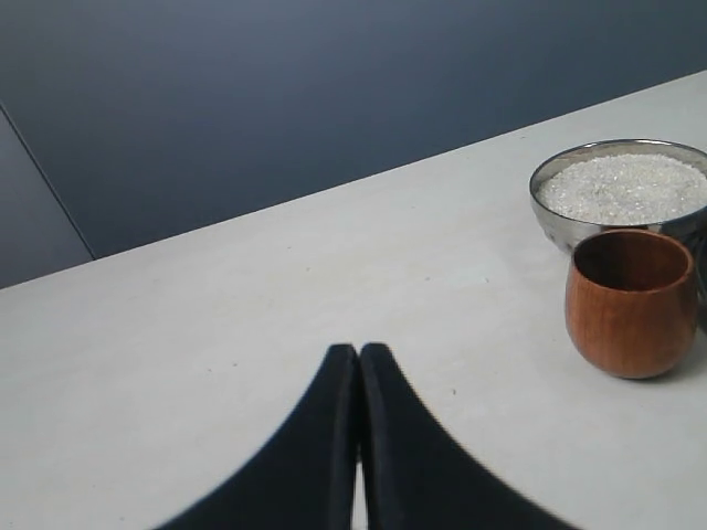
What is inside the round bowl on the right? White grains, like rice
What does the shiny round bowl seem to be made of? Metal
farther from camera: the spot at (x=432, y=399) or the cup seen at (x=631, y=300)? spot at (x=432, y=399)
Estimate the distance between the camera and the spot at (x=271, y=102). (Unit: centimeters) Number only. 85.1
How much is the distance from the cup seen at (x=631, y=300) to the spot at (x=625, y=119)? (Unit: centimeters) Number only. 42.6
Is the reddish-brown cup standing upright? Yes, it is
